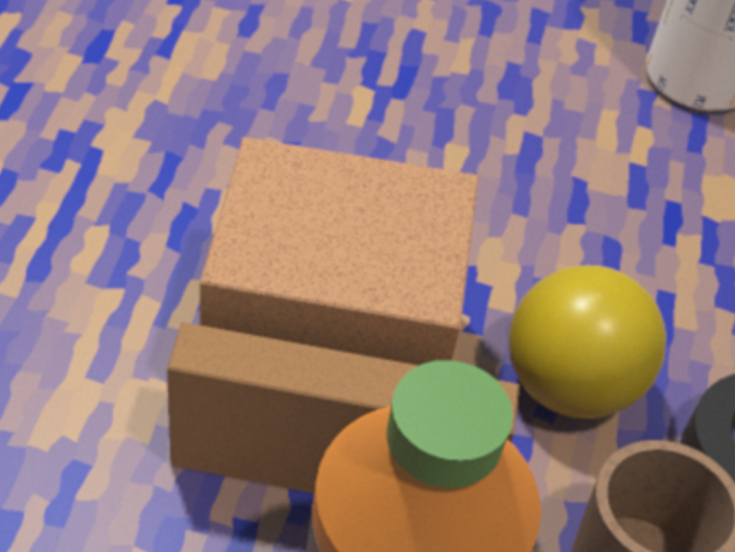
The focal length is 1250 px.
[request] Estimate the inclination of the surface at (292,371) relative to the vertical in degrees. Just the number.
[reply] 90
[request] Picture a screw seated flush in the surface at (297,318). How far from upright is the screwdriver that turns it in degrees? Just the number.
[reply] 90
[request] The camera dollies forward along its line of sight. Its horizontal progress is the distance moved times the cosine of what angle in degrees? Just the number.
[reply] 49
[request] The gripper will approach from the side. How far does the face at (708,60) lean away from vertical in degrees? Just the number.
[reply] 0
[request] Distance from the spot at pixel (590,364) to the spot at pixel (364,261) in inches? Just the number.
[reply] 3.5
